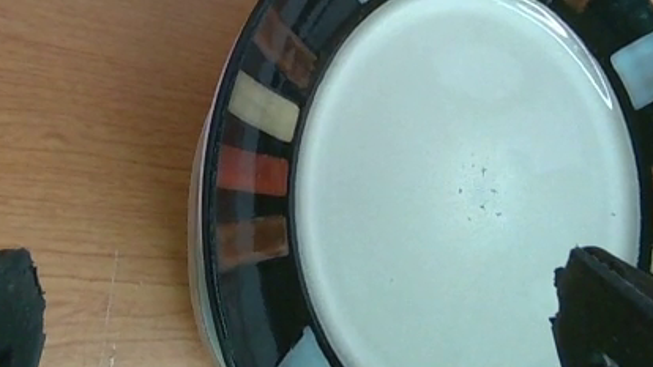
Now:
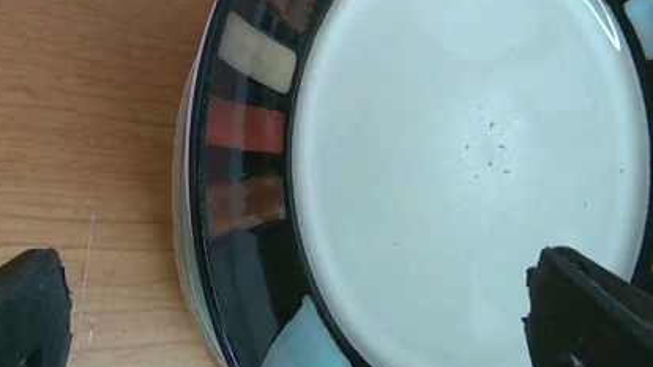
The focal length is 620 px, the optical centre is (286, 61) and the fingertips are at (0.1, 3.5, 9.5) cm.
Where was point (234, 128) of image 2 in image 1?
[241, 173]
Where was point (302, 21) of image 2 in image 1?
[304, 77]
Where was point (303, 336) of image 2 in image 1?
[304, 364]
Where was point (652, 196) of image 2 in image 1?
[643, 238]
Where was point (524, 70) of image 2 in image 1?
[515, 119]
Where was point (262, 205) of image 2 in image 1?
[267, 242]
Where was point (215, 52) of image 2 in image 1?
[226, 106]
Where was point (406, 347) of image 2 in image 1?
out of view
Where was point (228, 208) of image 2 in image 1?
[235, 244]
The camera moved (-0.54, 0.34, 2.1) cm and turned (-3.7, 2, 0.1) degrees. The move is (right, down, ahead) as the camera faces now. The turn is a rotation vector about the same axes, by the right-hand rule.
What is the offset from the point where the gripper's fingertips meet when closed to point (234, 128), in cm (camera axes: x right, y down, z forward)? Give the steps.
Match in image 1: (241, 173)
Lens distortion: small
With the camera's turn undone = (241, 173) rotated by (3.7, -2, -0.1) degrees = (220, 132)
Disparity in x = 220 - 234 = -14 px
Pixels from centre = 220 - 286 = -66 px
Depth = (focal length × move right - pixels from centre × move ahead) / disparity = (620 × (-0.54) - (-66) × 2.1) / (-14) = (-334.8 - (-138.6)) / (-14) = -196.2 / (-14) = 14.0 cm
Right of the camera = (x - centre x) × depth / focal length = (234 - 286) × 14.0 / 620 = -1.2 cm
Down from the camera = (y - centre y) × depth / focal length = (128 - 61) × 14.0 / 620 = 1.5 cm
Offset = (right, down, depth) - fingertips = (-1.2, 1.5, 14.0) - (0.1, 3.5, 9.5) = (-1.3, -2.0, 4.5) cm
Between the fingers? no
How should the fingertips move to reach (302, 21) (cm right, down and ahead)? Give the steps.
Match in image 1: (304, 77)
Lens distortion: small
With the camera's turn undone = (304, 77) rotated by (3.7, -2, -0.1) degrees = (282, 37)
Disparity in x = 282 - 302 = -20 px
Pixels from centre = 282 - 286 = -4 px
Depth = (focal length × move right - pixels from centre × move ahead) / disparity = (620 × (-0.54) - (-4) × 2.1) / (-20) = (-334.8 - (-8.4)) / (-20) = -326.4 / (-20) = 16.3 cm
Right of the camera = (x - centre x) × depth / focal length = (302 - 286) × 16.3 / 620 = 0.4 cm
Down from the camera = (y - centre y) × depth / focal length = (21 - 61) × 16.3 / 620 = -1.1 cm
Offset = (right, down, depth) - fingertips = (0.4, -1.1, 16.3) - (0.1, 3.5, 9.5) = (0.3, -4.6, 6.8) cm
Between the fingers? no
